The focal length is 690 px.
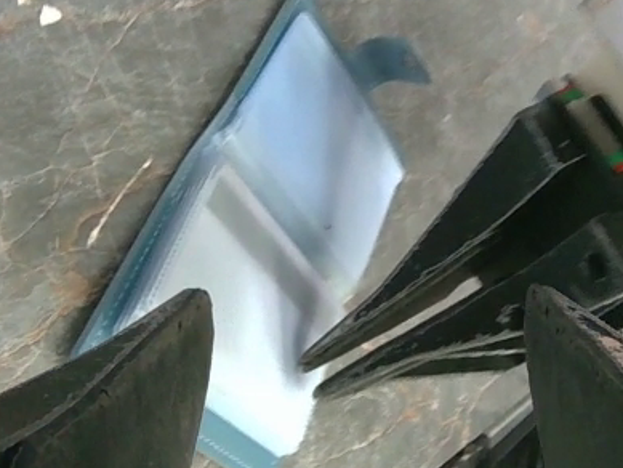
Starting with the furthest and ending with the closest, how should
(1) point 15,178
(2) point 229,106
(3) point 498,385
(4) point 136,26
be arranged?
(3) point 498,385 > (2) point 229,106 > (4) point 136,26 > (1) point 15,178

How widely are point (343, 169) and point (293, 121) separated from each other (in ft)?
0.114

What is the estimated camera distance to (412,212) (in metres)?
0.347

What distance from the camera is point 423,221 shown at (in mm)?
356

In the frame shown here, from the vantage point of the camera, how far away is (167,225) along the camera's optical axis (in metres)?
0.209

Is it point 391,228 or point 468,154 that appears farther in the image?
point 468,154

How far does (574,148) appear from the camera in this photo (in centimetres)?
18.9

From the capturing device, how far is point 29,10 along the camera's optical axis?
182mm

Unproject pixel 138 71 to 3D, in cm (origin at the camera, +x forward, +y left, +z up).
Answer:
(20.9, 5.1, 4.8)

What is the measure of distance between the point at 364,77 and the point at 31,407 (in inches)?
8.78

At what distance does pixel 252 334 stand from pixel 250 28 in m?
0.107

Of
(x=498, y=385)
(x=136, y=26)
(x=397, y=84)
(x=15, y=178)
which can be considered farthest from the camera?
(x=498, y=385)

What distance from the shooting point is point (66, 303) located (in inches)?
7.65

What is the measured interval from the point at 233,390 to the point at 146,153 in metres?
0.079

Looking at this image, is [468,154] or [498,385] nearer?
[468,154]

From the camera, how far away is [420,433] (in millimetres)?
361

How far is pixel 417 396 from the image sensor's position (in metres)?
0.357

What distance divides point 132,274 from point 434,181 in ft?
0.663

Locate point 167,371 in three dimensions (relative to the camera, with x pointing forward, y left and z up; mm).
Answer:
(118, 24, -23)

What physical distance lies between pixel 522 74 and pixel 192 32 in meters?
0.302

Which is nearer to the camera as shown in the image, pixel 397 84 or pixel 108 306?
pixel 108 306

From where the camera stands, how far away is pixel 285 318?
0.244 meters

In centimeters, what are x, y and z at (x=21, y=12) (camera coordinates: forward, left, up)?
(18.0, 7.3, 5.6)
